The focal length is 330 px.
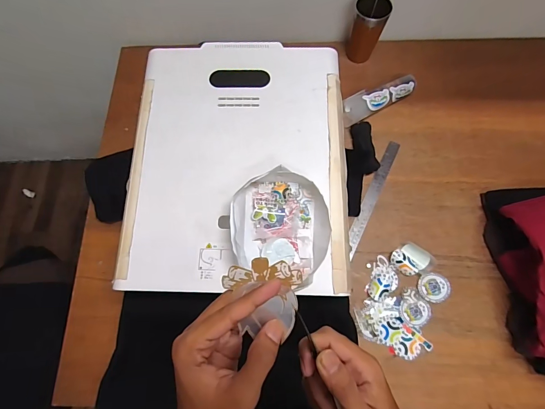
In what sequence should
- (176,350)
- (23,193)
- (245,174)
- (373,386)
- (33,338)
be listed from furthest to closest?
(23,193)
(33,338)
(245,174)
(373,386)
(176,350)

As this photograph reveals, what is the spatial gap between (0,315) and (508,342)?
1.67m

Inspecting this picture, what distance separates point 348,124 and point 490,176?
1.137ft

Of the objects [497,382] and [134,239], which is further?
[497,382]

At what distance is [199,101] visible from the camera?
2.109 ft

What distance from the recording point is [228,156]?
608 millimetres

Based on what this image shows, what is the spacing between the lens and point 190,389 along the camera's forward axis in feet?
0.81

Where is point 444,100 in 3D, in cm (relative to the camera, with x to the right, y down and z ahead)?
(42.4, -25.8, 82.8)

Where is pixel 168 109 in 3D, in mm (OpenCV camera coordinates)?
(-208, -188, 635)

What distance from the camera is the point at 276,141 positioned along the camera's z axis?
61.8 centimetres

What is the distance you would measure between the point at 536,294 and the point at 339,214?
386 mm

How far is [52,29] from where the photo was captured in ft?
5.39

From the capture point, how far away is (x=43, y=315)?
4.626ft

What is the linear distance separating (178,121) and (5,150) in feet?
5.44

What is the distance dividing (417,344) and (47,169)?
6.030ft

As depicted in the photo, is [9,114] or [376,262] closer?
[376,262]

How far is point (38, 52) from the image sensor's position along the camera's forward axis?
1.60 meters

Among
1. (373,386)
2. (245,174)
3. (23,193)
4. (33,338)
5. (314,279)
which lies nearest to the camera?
(373,386)

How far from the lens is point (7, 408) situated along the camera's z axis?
1.23 meters

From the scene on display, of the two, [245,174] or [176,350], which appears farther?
[245,174]

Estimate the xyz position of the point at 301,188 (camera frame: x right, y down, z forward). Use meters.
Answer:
(0.050, -0.028, 0.581)

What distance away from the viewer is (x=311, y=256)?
0.55 meters

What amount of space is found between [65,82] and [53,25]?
28.7 centimetres
